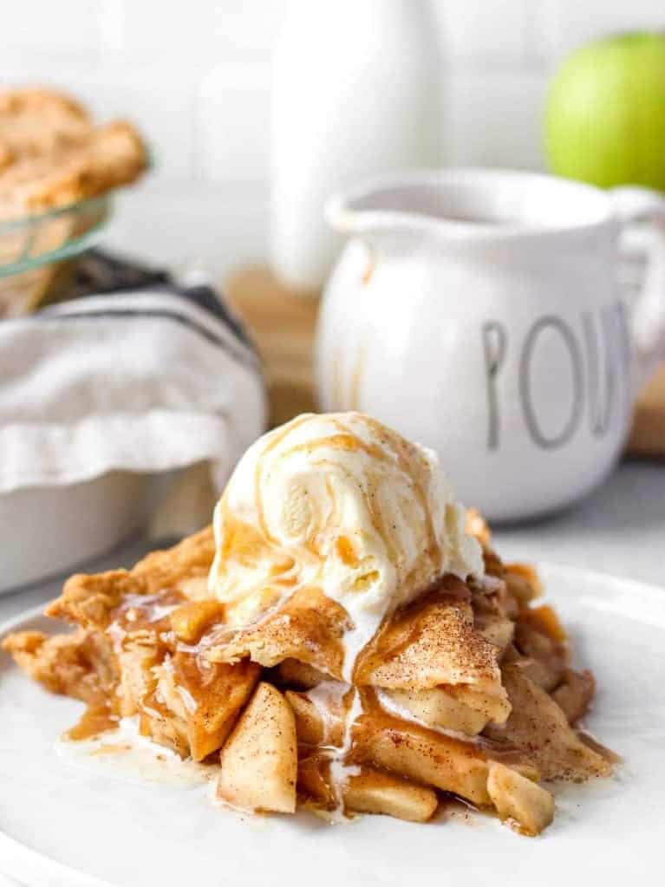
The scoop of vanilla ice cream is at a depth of 0.51 m.
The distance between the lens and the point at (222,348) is 0.68 m.
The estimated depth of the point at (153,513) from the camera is 0.67 m.
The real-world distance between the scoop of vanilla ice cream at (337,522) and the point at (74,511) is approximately 0.14 m.
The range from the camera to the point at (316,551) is 0.52 m.
